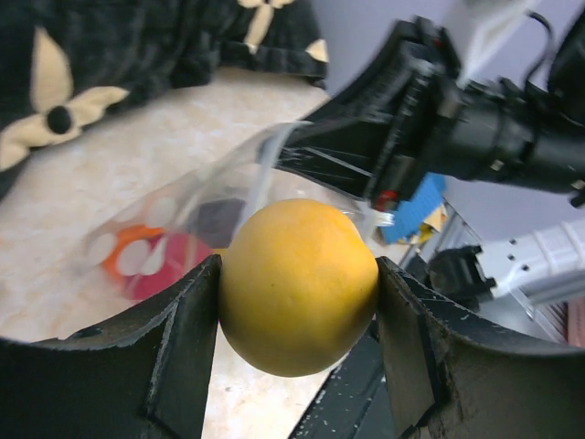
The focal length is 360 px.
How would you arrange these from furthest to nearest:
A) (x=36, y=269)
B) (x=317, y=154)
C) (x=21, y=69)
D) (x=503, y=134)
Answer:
(x=36, y=269) → (x=21, y=69) → (x=317, y=154) → (x=503, y=134)

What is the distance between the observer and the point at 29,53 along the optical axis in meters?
0.30

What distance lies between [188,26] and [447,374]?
48.0 cm

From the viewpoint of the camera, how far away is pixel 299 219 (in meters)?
0.12

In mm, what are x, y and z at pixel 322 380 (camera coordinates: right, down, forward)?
(31, 200, 444)

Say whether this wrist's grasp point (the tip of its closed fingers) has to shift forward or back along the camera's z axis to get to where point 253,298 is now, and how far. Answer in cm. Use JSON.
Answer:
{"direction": "back", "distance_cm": 3.7}

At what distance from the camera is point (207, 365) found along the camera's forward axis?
0.392 feet

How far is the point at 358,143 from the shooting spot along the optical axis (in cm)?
20.8

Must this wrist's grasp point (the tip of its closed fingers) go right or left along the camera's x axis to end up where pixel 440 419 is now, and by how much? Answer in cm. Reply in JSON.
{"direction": "right", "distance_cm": 3.0}

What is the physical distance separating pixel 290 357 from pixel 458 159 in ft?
0.47

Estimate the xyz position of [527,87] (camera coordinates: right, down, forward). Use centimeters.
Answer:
(13.4, -7.7, 20.6)

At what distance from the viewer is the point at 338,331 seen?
0.11 metres

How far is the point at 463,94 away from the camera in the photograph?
0.17 metres

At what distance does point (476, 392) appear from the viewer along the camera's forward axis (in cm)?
6.1

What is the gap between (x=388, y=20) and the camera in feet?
2.15

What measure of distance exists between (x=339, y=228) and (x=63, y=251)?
35.0cm

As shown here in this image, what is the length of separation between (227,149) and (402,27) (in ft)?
1.28

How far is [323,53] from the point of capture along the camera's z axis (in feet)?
2.17

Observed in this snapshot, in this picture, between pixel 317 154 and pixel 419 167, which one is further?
pixel 317 154

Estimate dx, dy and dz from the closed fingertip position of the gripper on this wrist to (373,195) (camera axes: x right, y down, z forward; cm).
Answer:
(4.9, -3.5, 8.4)

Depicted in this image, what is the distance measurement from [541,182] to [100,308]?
0.39 m

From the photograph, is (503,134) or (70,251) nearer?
(503,134)

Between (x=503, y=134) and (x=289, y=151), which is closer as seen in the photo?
(x=503, y=134)

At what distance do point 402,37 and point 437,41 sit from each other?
0.71 inches

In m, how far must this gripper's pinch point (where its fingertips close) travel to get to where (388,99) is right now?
0.10

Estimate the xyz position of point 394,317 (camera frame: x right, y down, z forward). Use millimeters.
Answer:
(31, 31, 113)

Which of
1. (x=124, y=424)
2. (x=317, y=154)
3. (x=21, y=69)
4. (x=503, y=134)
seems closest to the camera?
(x=124, y=424)
